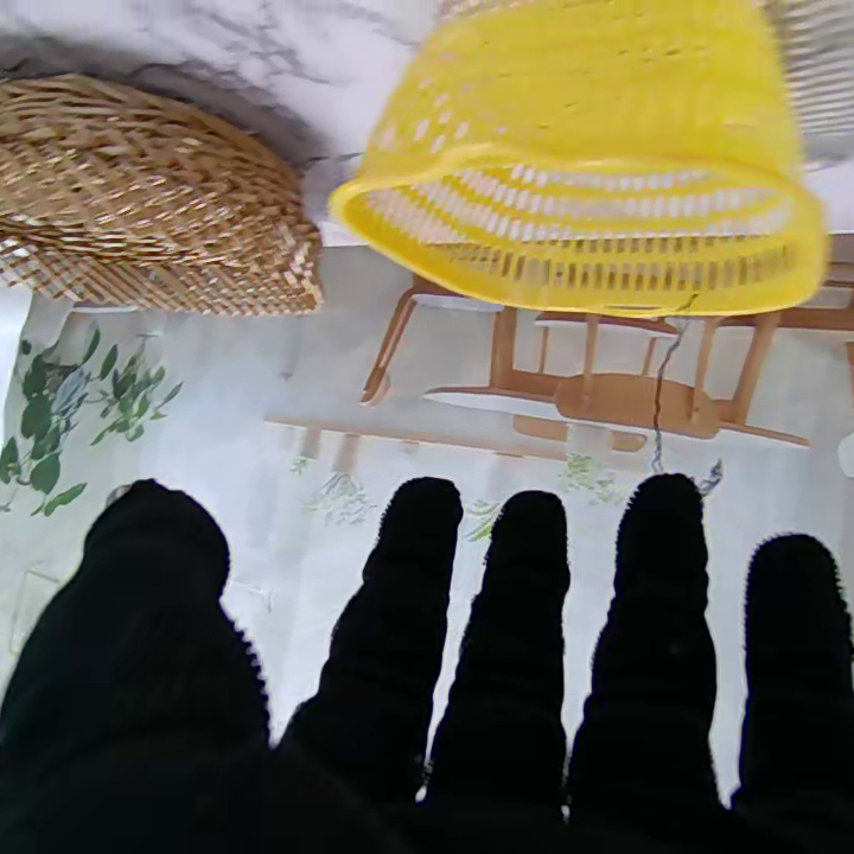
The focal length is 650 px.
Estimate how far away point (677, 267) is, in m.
0.300
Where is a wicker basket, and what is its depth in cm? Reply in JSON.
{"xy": [61, 185], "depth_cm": 27.5}
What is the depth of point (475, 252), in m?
0.314
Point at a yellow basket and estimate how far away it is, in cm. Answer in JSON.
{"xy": [567, 161], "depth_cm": 16.3}
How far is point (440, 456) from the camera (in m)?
0.764
